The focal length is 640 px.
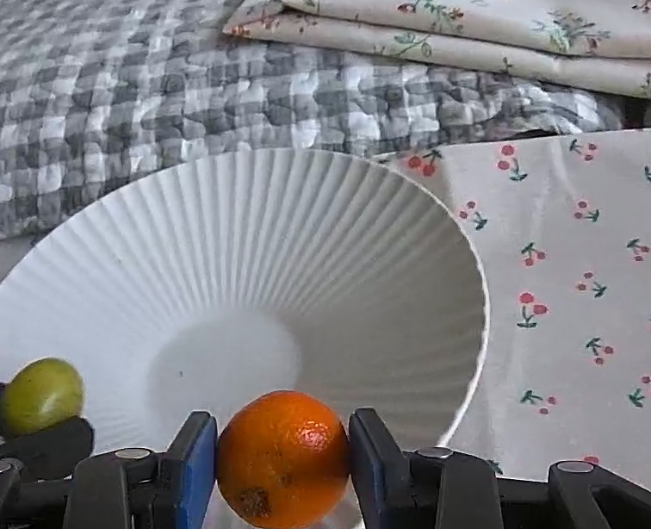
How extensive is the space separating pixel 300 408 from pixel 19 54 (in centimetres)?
41.1

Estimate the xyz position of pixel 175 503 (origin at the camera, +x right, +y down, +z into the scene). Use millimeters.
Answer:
(-23, 37, 92)

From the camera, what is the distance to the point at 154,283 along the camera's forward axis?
292 millimetres

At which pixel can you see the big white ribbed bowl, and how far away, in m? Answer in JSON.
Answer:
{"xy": [335, 227], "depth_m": 0.282}

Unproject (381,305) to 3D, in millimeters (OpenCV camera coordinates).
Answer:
(22, 16, 250)

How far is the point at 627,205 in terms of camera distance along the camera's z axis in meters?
0.277

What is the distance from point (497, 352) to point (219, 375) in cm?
11.4

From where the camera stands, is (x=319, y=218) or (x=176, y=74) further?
(x=176, y=74)

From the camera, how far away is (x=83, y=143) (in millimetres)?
355

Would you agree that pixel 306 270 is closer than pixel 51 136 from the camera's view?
Yes

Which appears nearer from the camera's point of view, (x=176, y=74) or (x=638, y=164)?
(x=638, y=164)

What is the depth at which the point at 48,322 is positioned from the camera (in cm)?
27.0

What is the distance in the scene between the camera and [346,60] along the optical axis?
35.1 centimetres

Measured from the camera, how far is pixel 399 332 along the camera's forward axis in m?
0.236

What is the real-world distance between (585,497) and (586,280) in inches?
7.84

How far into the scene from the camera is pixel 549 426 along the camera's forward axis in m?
0.220

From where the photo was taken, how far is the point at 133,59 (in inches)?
15.27

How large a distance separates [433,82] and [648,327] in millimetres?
175
